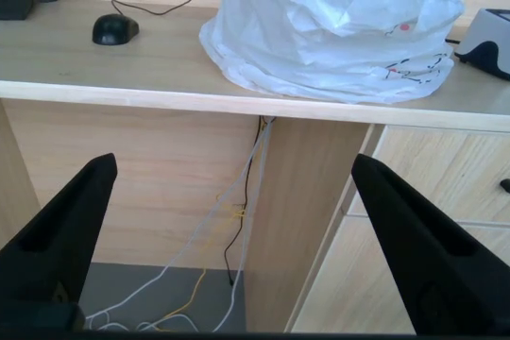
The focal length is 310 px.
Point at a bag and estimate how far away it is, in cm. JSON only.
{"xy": [338, 42], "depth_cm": 23.8}
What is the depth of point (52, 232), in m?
0.087
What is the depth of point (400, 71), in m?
0.278
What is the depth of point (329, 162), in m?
0.422
